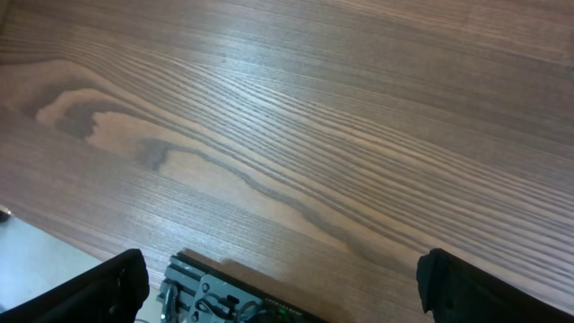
In camera coordinates, the spot at (369, 130) has a depth of 34 centimeters.
Between the spot at (226, 57) and the spot at (506, 236), the one that lies farther from the camera is the spot at (226, 57).
Of the spot at (521, 300) and the spot at (201, 141), the lower depth value goes to the spot at (521, 300).
From where the picture was taken, the spot at (32, 275) is about 41 centimeters away.
Relative to the camera, the spot at (39, 82) sits at a depth of 43 centimeters.
